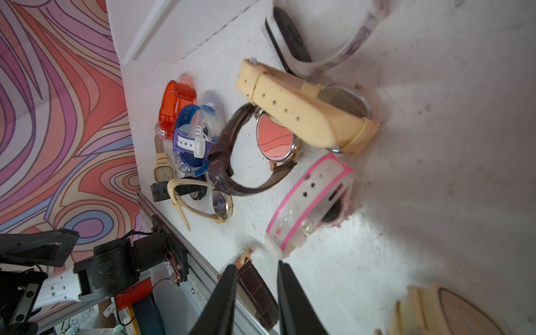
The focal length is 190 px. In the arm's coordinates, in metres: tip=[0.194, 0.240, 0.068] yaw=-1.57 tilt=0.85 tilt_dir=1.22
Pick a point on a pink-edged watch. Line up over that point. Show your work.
Pink-edged watch: pixel (308, 203)
Where the gripper would land: (290, 253)
Offset right in the picture ≈ 0.010 m
Offset up in the picture ≈ 0.032 m
Picture right, in the arm's axes = (cos(yaw), sin(yaw)) = (cos(-1.57), sin(-1.57)) = (0.001, -1.000)
Picture up, in the arm's axes = (-sin(yaw), cos(yaw)) = (1.000, 0.001)
Move = offset right * picture right + offset up * picture up = 0.010 * (0.001, -1.000) + 0.032 * (1.000, 0.001) = (0.032, -0.010) m
New position = tip + move = (0.194, 0.240) + (0.032, -0.010) = (0.226, 0.230) m
Distance to move = sqrt(0.032^2 + (-0.010)^2) = 0.034 m
Lined up already (within 0.02 m)? 0.034 >= 0.02, so no
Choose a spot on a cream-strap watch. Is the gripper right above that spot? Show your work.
Cream-strap watch: pixel (304, 116)
Where the gripper would land: (290, 253)
Offset right in the picture ≈ 0.011 m
Offset up in the picture ≈ 0.073 m
Picture right, in the arm's axes = (cos(yaw), sin(yaw)) = (cos(-1.57), sin(-1.57)) = (0.001, -1.000)
Picture up, in the arm's axes = (-sin(yaw), cos(yaw)) = (1.000, 0.001)
Move = offset right * picture right + offset up * picture up = 0.011 * (0.001, -1.000) + 0.073 * (1.000, 0.001) = (0.073, -0.011) m
New position = tip + move = (0.194, 0.240) + (0.073, -0.011) = (0.267, 0.229) m
Distance to move = sqrt(0.073^2 + (-0.011)^2) = 0.074 m
Lined up (within 0.02 m)? 0.074 >= 0.02, so no
